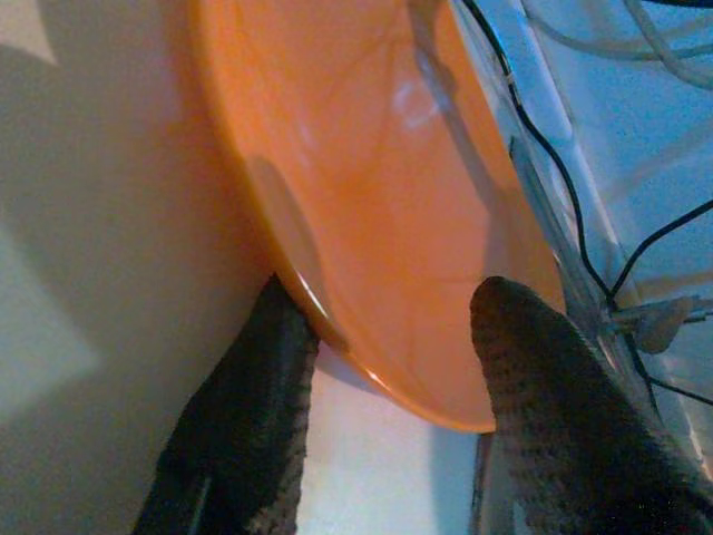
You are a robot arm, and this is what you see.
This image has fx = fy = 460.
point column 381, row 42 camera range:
193 millimeters
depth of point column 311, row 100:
133 millimeters
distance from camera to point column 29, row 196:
70 millimeters
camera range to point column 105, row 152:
82 millimeters
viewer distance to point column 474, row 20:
341 millimeters
